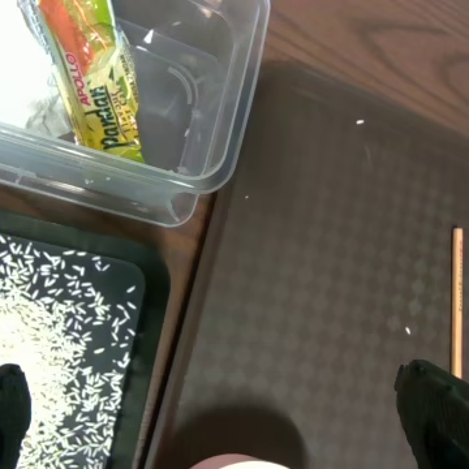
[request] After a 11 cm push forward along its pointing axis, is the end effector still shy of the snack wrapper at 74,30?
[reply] Yes
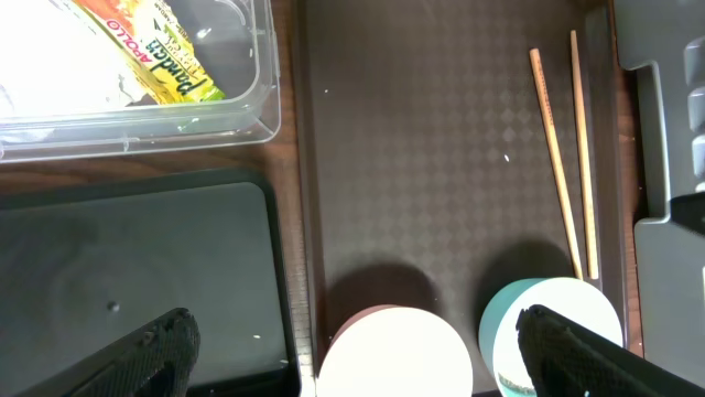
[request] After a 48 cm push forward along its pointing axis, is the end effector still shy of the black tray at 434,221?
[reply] No
